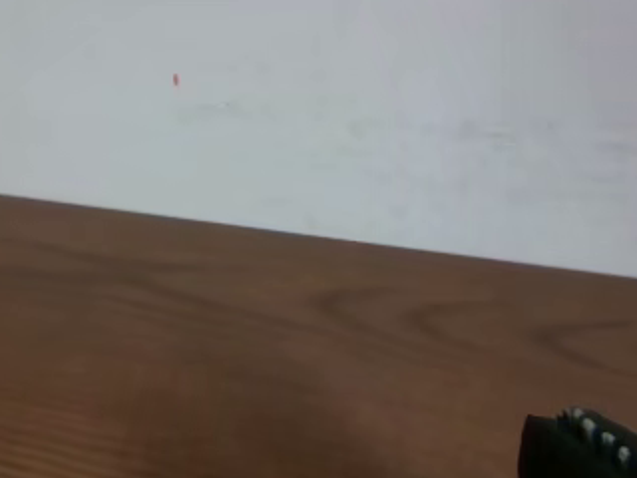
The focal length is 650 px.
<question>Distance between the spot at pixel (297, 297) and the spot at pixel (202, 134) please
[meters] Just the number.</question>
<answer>0.193</answer>
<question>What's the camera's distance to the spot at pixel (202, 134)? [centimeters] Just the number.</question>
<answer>65.7</answer>
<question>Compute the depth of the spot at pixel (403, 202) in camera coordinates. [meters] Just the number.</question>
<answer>0.679</answer>
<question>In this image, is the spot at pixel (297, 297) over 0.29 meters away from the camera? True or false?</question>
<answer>true</answer>
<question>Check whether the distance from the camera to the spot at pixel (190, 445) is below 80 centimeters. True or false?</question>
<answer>true</answer>
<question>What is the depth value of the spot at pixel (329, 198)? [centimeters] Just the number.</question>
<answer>68.8</answer>
